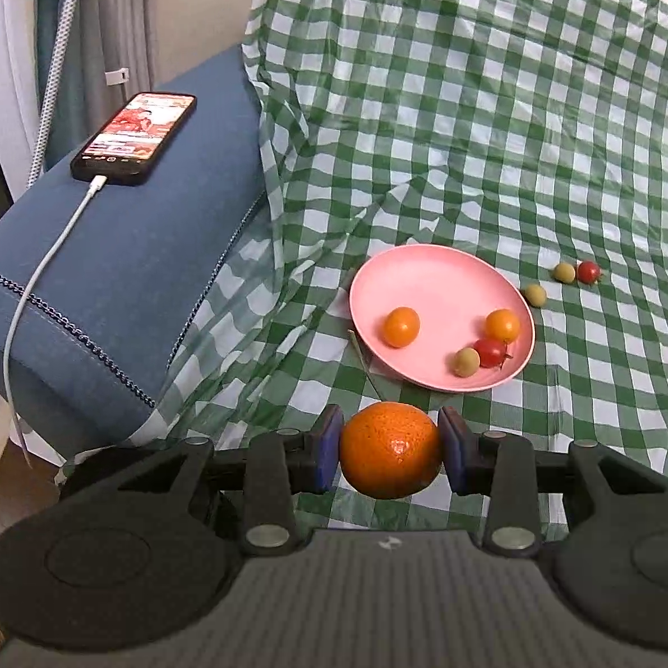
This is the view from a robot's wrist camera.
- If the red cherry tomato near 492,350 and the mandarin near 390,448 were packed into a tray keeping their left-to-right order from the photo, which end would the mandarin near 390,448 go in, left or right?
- Left
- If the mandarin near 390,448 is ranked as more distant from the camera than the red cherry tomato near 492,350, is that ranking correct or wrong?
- Wrong
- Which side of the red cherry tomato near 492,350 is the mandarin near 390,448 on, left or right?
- Left
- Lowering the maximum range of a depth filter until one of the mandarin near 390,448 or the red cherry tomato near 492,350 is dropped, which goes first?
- The red cherry tomato
